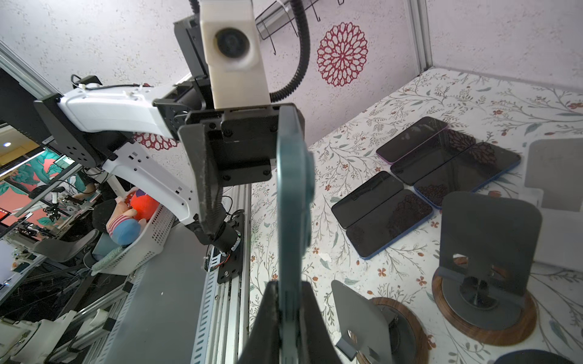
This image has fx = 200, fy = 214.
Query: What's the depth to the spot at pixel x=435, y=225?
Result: Roughly 0.335 m
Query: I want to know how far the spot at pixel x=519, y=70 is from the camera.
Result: Roughly 0.452 m
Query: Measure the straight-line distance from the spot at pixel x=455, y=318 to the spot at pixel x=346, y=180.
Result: Roughly 0.314 m
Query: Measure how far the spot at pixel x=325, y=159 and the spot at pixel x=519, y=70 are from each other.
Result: Roughly 0.469 m
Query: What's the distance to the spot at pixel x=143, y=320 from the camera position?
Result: Roughly 0.567 m
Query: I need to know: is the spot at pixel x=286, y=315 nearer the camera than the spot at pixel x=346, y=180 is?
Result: Yes
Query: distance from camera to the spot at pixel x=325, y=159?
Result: Roughly 0.616 m
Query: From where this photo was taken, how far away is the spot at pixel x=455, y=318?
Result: Roughly 0.246 m
